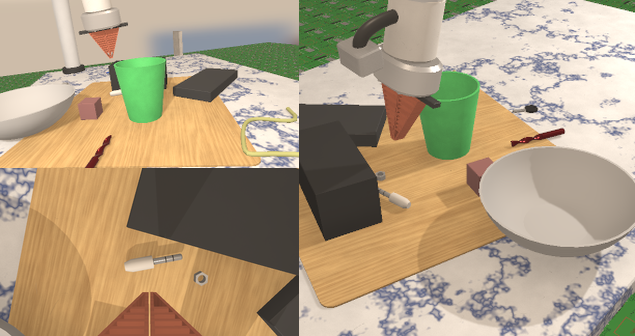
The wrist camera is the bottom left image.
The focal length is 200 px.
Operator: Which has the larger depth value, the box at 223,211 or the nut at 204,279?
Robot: The nut.
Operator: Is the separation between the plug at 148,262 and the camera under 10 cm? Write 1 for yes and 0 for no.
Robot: 0
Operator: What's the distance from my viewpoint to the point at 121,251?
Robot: 20.0 cm.
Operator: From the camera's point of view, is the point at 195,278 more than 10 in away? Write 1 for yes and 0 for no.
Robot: 0
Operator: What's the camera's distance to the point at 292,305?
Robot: 20.0 cm.
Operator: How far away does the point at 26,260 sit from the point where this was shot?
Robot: 19.3 cm.
